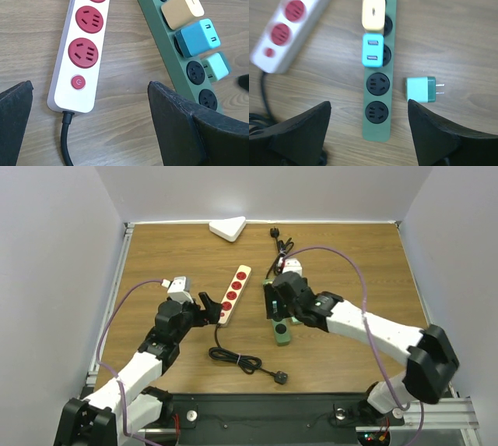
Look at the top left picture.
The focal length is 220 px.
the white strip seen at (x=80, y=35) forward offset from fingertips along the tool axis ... 10 centimeters
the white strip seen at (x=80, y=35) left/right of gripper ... Left
